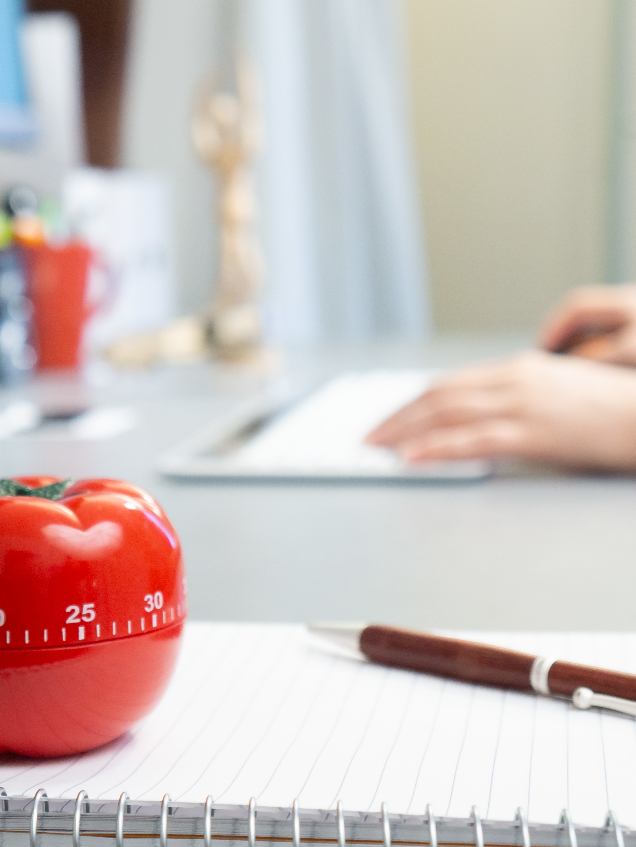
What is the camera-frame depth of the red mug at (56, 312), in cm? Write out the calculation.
Opposite edges: (57, 244), (73, 367)
Actual span across the line of sight ≈ 12.7 cm
Apparent span = √((73 − 57)² + (367 − 244)²) = 124 px
Focal length ≈ 1170 px
Distance from the camera = focal length × actual span / apparent span = 1170 × 12.7 / 124 = 119.8 cm
